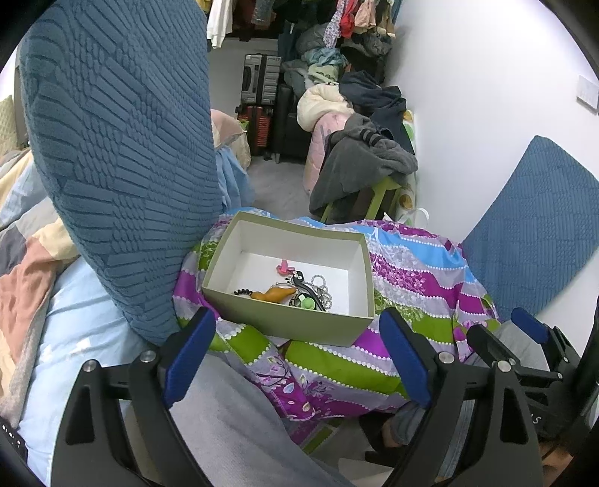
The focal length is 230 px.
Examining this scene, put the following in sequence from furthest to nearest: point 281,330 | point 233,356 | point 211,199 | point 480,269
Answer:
1. point 480,269
2. point 211,199
3. point 281,330
4. point 233,356

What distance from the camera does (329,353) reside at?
0.347 m

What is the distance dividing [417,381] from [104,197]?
0.244m

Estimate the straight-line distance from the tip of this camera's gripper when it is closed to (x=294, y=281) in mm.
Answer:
308

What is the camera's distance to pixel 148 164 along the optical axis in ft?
0.691

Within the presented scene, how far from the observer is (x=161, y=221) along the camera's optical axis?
10.18 inches

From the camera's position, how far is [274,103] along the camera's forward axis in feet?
4.640

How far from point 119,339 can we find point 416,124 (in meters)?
1.375

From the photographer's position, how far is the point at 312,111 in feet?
3.814

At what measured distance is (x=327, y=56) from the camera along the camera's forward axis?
113.8 centimetres

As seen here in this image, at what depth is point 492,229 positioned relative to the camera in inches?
19.29

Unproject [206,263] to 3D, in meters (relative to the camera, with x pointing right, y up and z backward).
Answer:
(-0.134, -0.024, -0.324)

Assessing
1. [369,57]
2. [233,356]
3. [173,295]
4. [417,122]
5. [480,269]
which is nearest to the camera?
[233,356]

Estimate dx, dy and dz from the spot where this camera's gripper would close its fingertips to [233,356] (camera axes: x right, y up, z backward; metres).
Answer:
(-0.083, -0.108, -0.139)

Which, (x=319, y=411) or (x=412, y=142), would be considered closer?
(x=319, y=411)

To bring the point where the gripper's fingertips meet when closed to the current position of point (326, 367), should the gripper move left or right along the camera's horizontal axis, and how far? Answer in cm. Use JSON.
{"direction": "right", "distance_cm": 4.8}

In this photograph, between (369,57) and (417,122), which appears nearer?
(417,122)

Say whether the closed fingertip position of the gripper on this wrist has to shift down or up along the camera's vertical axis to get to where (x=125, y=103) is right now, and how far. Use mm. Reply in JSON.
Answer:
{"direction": "up", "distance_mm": 175}

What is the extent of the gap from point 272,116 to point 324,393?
168.0 cm

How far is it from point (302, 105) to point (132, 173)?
52.28 inches

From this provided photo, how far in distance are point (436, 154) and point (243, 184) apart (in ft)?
2.734

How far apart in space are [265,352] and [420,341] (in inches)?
9.92

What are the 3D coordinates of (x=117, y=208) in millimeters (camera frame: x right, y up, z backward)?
(-169, 36, -167)

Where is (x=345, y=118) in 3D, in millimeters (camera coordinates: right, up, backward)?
(243, 641, -1005)

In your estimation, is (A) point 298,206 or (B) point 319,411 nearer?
(B) point 319,411

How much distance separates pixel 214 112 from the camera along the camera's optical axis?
1.589 feet

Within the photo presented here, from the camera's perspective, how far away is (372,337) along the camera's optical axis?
37.5 centimetres
